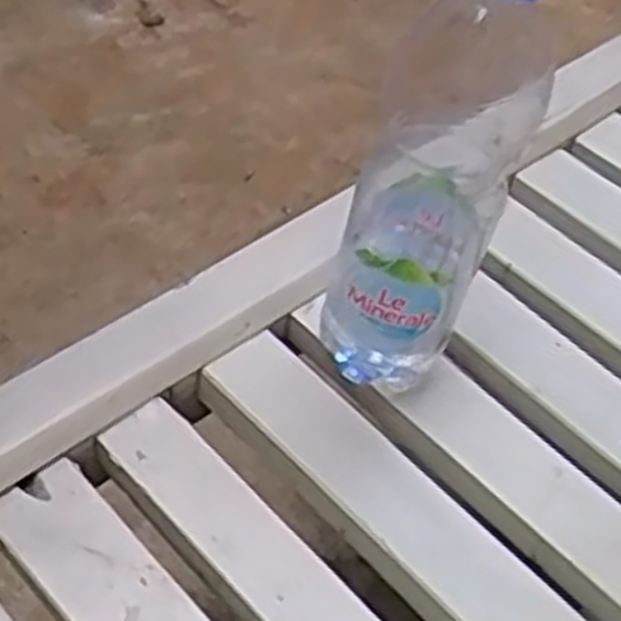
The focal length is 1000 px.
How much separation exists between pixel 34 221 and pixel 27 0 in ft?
1.50

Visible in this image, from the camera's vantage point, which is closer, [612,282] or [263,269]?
[263,269]

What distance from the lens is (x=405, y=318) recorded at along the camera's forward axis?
1.583 feet

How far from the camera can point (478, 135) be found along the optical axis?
1.528ft

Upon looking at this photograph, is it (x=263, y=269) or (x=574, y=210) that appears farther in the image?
(x=574, y=210)

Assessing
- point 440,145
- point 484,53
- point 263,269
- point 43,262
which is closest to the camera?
point 484,53

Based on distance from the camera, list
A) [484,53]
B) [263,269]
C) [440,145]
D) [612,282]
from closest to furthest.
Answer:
[484,53], [440,145], [263,269], [612,282]

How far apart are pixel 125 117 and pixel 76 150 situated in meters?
0.08

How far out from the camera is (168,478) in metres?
0.48

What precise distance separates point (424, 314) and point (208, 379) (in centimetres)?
12.2

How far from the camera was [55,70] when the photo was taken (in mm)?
1303

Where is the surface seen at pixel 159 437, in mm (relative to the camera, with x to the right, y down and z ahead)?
(-76, 64, 496)

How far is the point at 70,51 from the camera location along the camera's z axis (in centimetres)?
133.3

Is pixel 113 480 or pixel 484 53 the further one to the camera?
pixel 113 480

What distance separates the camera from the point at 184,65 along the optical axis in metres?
1.36

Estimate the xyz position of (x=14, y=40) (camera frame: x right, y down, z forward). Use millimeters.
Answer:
(-405, -371, 1361)

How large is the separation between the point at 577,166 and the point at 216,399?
0.33 m

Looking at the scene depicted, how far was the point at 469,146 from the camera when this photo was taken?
47.1 centimetres

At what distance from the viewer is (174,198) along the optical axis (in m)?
1.18

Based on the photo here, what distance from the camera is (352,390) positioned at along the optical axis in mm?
538

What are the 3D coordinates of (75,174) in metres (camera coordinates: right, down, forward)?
(-0.286, -0.165, 1.206)

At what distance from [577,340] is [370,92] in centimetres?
88.3

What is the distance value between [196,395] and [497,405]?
0.531ft
